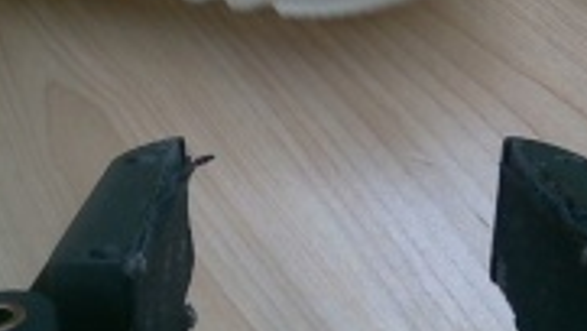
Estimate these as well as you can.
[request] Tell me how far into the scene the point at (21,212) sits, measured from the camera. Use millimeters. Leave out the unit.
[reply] 222
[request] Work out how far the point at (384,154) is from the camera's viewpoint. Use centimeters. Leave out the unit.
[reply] 21.4
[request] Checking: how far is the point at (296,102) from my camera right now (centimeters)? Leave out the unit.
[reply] 22.8
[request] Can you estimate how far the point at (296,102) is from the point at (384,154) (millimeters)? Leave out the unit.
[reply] 34
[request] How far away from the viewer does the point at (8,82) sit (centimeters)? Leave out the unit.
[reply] 24.9
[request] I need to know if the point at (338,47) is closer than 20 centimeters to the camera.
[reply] No
